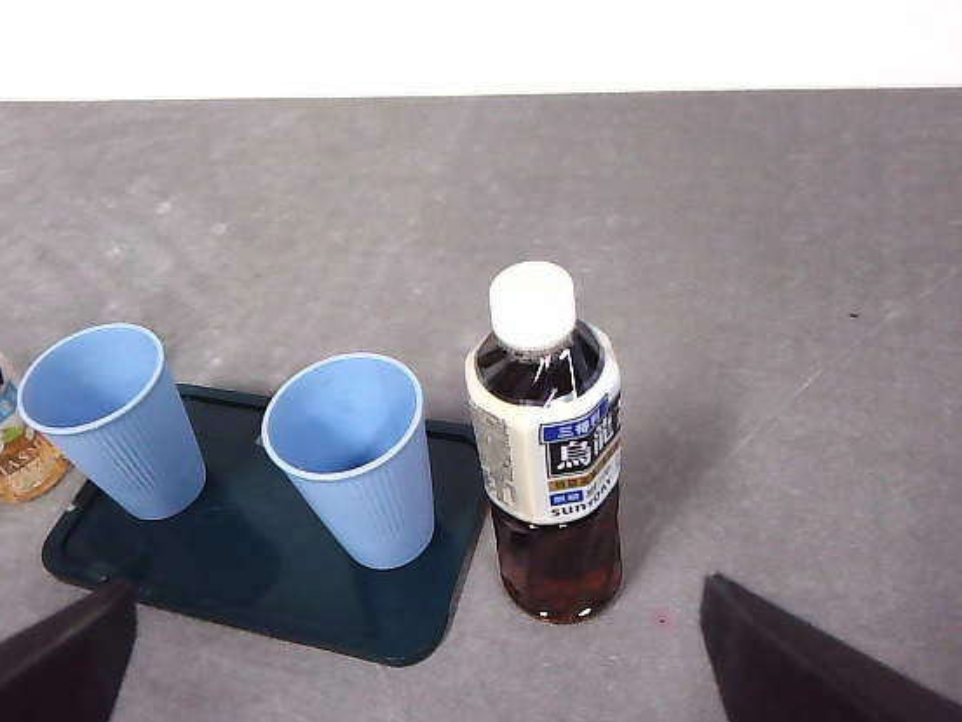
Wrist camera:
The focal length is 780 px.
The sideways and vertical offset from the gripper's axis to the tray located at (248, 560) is 10cm to the left and 18cm down.
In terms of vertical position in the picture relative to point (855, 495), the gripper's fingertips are further down.
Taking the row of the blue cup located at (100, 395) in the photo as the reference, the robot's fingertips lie below it.
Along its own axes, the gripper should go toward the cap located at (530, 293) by 4cm to the right and 1cm up.
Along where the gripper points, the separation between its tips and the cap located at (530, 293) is 18cm.
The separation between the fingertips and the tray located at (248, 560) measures 37cm.
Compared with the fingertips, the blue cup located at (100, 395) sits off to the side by 20cm to the left.
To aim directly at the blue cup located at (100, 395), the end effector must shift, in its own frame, down.
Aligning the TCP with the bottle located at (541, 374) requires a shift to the right.
